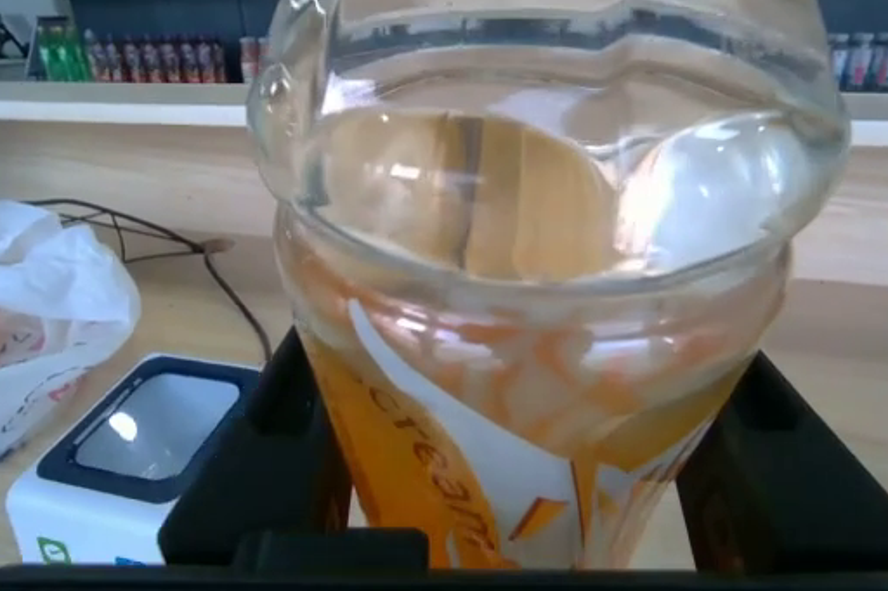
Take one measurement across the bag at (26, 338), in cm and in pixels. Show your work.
Actual span ≈ 18.4 cm
Edges: (4, 453), (52, 213)
Span in the image = √((52 - 4)² + (453 - 213)²) = 245 px
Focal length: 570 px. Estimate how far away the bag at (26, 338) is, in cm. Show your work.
Distance from the camera = focal length × actual span / span in the image = 570 × 18.4 / 245 = 42.8 cm
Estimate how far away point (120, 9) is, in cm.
214.8
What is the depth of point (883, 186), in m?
0.486
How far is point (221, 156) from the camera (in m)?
0.661
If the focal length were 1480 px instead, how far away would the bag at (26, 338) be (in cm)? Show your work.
Distance from the camera = focal length × actual span / span in the image = 1480 × 18.4 / 245 = 111.2 cm
